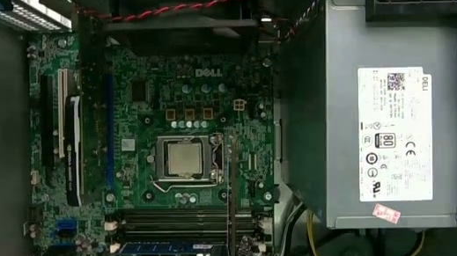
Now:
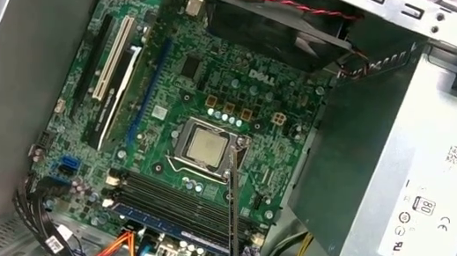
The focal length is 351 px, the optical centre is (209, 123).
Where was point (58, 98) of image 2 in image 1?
[30, 171]
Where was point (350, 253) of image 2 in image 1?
[337, 211]
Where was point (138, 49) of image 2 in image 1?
[77, 98]
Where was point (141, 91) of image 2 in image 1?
[100, 133]
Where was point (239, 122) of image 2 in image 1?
[204, 123]
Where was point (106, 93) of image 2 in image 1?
[65, 151]
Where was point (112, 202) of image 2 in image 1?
[118, 246]
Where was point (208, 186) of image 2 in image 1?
[201, 193]
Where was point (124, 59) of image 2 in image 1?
[68, 113]
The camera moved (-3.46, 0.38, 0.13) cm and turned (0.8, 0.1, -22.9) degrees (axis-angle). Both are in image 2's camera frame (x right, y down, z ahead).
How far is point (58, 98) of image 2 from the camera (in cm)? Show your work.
In image 1: (30, 171)
Lens distortion: small
With the camera's turn undone = (30, 171) rotated by (-0.8, -0.1, 22.9) degrees = (24, 102)
Parallax in x = 24 - 58 = -34 px
Pixels from centre = 24 - 209 = -185 px
Depth = (focal length * move right - pixels from centre * move ahead) / parallax = (351 * (-3.46) - (-185) * 0.13) / (-34) = (-1214.46 - (-24.05)) / (-34) = -1190.41 / (-34) = 35.0 cm
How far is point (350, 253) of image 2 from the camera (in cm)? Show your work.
In image 1: (337, 211)
Lens distortion: small
With the camera's turn undone = (337, 211) rotated by (-0.8, -0.1, 22.9) degrees = (291, 259)
Parallax in x = 291 - 350 = -59 px
Pixels from centre = 291 - 209 = 82 px
Depth = (focal length * move right - pixels from centre * move ahead) / parallax = (351 * (-3.46) - 82 * 0.13) / (-59) = (-1214.46 - 10.66) / (-59) = -1225.12 / (-59) = 20.8 cm
